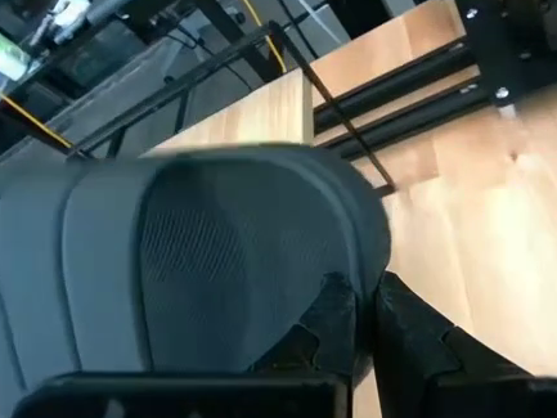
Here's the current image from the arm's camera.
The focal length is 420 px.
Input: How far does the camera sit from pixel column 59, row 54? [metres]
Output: Roughly 1.684 metres.
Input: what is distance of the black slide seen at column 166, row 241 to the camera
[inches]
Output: Close to 4.7 inches.
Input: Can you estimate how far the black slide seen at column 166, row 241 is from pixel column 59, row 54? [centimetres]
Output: Estimated: 185.2 centimetres.
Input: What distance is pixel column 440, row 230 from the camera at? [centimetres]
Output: 30.7 centimetres from the camera.
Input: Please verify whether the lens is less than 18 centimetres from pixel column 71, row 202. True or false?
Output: true
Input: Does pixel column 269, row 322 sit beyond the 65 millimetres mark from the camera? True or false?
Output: true
